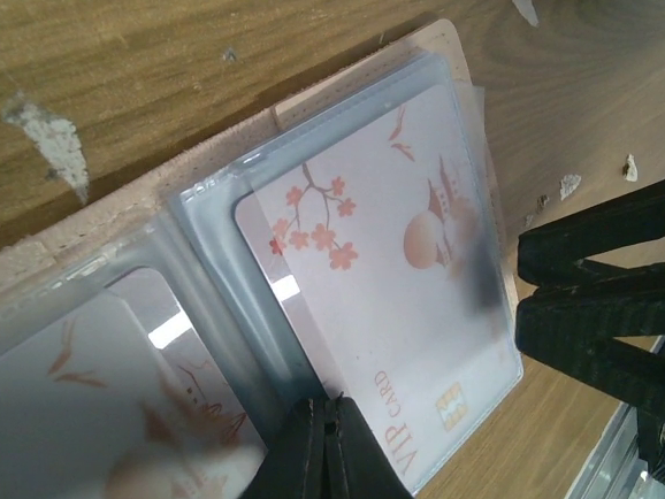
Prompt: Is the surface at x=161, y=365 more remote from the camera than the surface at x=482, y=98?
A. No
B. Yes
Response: A

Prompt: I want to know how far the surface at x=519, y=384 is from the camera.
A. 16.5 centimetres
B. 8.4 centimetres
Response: A

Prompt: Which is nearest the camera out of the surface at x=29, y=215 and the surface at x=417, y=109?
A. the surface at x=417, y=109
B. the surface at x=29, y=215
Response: B

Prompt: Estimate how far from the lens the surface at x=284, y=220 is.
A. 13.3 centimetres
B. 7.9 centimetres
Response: B

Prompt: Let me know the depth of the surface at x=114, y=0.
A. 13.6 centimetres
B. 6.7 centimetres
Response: B

